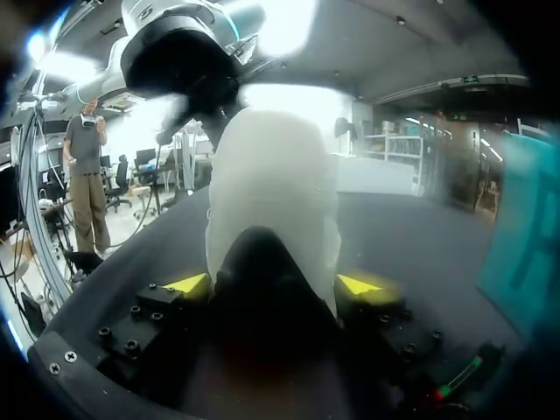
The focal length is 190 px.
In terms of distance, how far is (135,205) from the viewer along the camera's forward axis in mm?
3087

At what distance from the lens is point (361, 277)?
0.463 ft

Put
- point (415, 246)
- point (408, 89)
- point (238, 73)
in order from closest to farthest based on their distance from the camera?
point (238, 73), point (415, 246), point (408, 89)

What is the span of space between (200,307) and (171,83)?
0.533 ft

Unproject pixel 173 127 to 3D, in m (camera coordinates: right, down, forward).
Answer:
(-0.098, -0.083, 0.148)

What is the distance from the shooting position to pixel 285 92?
154.07 inches

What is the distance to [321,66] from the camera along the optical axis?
11.066 feet

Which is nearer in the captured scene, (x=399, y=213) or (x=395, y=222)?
(x=395, y=222)

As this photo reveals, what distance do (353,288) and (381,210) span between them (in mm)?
295

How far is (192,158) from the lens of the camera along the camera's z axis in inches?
81.23

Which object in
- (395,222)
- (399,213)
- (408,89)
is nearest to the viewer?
(395,222)

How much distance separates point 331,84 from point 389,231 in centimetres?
529.9

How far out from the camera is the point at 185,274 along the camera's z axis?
0.478 ft

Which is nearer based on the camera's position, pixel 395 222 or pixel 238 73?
pixel 238 73

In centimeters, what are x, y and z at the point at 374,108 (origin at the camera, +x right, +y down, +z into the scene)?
(286.5, -293.8, 406.8)

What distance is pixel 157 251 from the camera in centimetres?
17.8

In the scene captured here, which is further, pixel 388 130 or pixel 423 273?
pixel 388 130

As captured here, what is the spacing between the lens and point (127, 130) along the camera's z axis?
3435 mm

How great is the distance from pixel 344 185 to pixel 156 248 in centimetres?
45.5

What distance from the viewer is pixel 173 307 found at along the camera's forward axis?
62 mm

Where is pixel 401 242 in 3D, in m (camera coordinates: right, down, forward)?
(0.163, 0.039, 0.194)

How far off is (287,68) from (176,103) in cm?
507.3

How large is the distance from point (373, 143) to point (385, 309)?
517.4 cm
